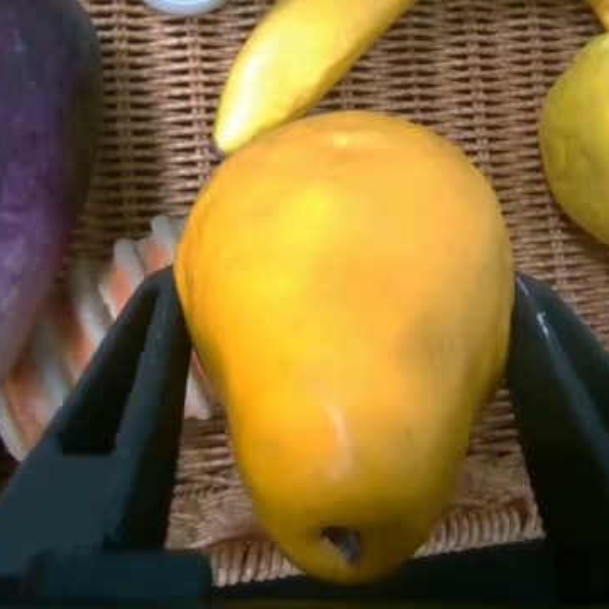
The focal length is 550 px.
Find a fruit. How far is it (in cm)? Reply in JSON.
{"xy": [345, 259], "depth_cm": 8.4}
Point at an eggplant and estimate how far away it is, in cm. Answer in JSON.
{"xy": [19, 102], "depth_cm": 14.7}
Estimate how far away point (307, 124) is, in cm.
10.1
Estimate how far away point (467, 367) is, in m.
0.090
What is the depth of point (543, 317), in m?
0.103
